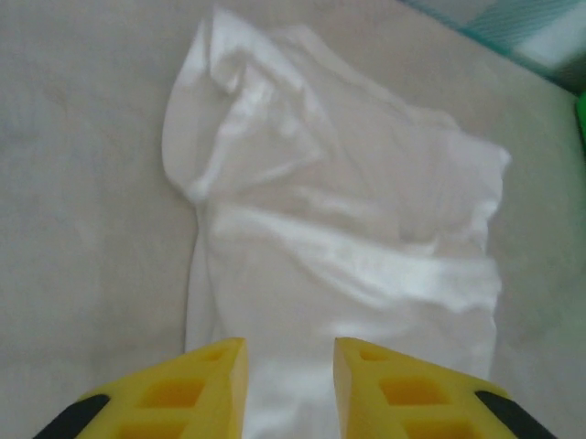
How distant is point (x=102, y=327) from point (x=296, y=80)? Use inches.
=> 7.3in
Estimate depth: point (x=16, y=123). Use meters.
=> 0.191m
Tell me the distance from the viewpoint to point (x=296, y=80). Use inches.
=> 9.2in
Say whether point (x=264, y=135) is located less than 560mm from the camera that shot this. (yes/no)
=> yes
